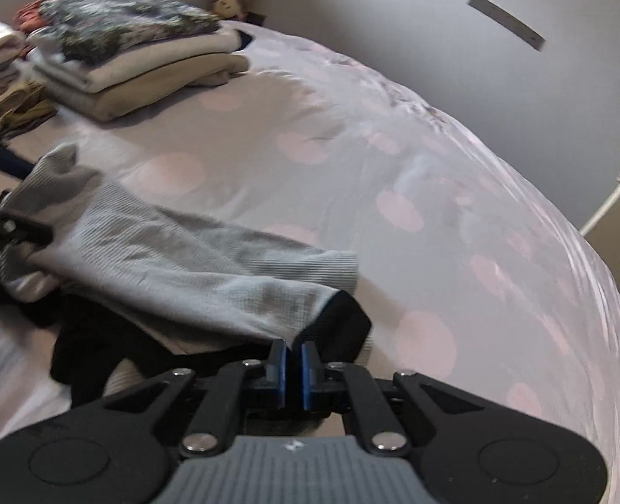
Would you say the spot at pixel (333, 86) is behind the spot at pixel (402, 40), depth-wise, from the camera's view? Answer yes or no. No
Depth comparison between the spot at pixel (182, 110) and the spot at pixel (127, 221): which is farther? The spot at pixel (182, 110)
Please compare the spot at pixel (243, 4) and the spot at pixel (446, 360) and say which is nearer to the camera. The spot at pixel (446, 360)
Tell me the distance between the camera and the spot at pixel (236, 239). A rough figure will do. 27cm
